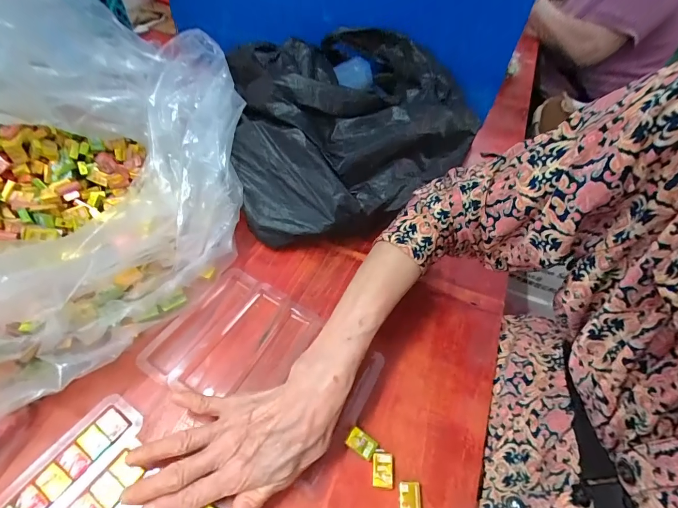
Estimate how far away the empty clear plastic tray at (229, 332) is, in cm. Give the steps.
Edges: (243, 272), (164, 384)
Physical size ≈ 14.3 cm
Size in pixels = √((243 − 164)² + (384 − 272)²) = 137 px
Focal length ≈ 360 px
Depth = focal length × physical size / size in pixels = 360 × 14.3 / 137 = 37.6 cm
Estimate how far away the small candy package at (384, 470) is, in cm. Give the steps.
Edges: (383, 451), (382, 488)
Physical size ≈ 3.2 cm
Size in pixels = √((383 − 382)² + (488 − 451)²) = 37 px
Depth = focal length × physical size / size in pixels = 360 × 3.2 / 37 = 31.1 cm
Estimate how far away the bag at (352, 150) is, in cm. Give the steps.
Edges: (234, 136), (475, 136)
Physical size ≈ 31.9 cm
Size in pixels = 475 − 234 = 241 px
Depth = focal length × physical size / size in pixels = 360 × 31.9 / 241 = 47.7 cm
